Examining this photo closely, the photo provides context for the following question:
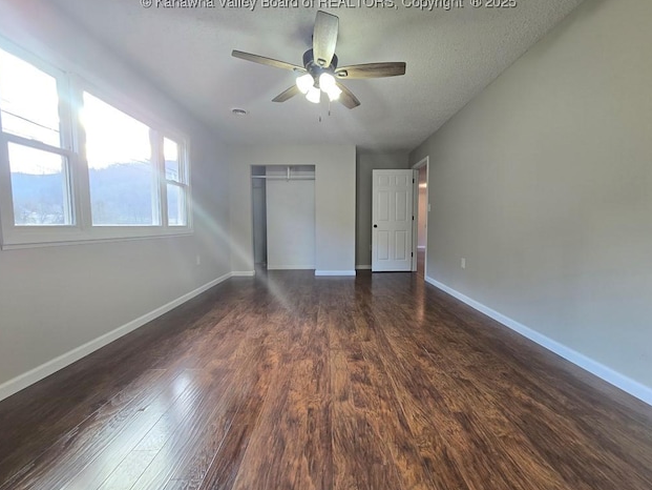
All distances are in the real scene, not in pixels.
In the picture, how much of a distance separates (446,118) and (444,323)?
9.06ft

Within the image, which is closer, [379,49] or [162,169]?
[379,49]

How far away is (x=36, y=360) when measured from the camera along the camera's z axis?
162 centimetres

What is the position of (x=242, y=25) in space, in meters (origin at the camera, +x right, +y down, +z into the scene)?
(-0.61, -1.61, 1.93)

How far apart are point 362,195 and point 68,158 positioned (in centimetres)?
469

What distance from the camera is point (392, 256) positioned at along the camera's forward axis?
5363 mm

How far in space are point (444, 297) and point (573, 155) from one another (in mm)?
2154

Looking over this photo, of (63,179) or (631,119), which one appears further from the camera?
(63,179)

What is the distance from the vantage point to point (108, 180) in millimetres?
2250

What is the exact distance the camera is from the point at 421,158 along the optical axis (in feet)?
15.8

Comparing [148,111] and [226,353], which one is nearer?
[226,353]

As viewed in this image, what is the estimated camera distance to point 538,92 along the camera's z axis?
6.80 ft

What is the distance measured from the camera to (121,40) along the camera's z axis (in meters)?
2.08

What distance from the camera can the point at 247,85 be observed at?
2722mm

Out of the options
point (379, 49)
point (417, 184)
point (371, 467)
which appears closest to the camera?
point (371, 467)

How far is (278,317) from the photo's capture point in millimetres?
2754

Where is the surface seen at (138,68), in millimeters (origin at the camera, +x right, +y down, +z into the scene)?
(-1738, -1631, 2448)

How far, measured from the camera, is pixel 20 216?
1.58 metres

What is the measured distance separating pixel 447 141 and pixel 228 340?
3747mm

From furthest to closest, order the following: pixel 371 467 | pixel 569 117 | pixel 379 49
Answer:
pixel 379 49 > pixel 569 117 > pixel 371 467

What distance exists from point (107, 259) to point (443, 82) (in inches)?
138

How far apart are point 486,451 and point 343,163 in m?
4.39

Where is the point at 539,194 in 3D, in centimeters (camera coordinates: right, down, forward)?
(173, -41, 209)
